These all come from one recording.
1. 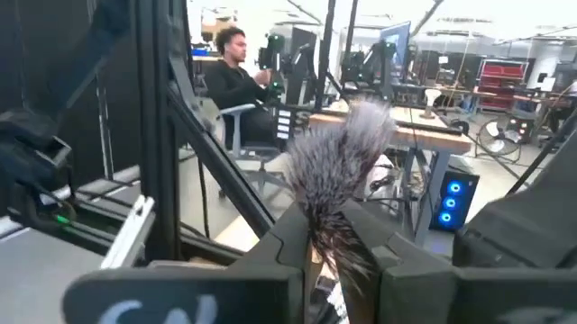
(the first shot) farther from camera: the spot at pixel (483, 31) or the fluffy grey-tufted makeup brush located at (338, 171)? the spot at pixel (483, 31)
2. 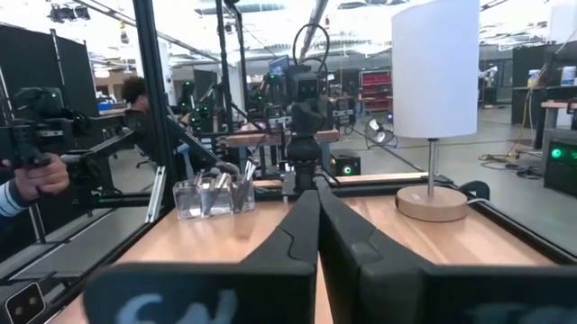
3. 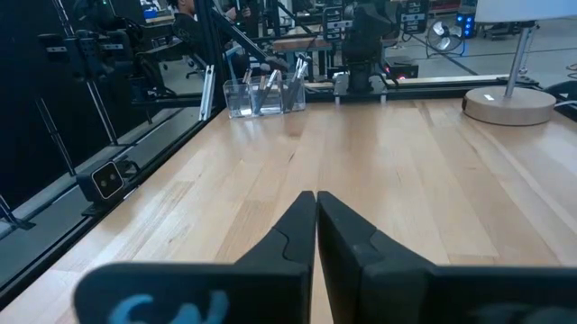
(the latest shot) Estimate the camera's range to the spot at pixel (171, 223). around 37.0 cm
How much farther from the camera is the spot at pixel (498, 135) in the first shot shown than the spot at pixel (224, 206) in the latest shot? 340.9 cm
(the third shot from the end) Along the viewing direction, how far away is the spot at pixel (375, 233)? around 7.2 cm
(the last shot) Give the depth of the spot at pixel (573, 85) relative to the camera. around 56.7 cm
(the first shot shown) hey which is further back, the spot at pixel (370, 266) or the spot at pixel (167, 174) the spot at pixel (167, 174)
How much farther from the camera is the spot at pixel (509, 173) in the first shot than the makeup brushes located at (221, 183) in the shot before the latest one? 265.2 cm
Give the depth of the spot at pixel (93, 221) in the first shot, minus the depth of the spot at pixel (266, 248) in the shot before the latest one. 35.3 cm
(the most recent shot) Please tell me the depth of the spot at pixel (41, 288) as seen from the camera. around 29.6 cm
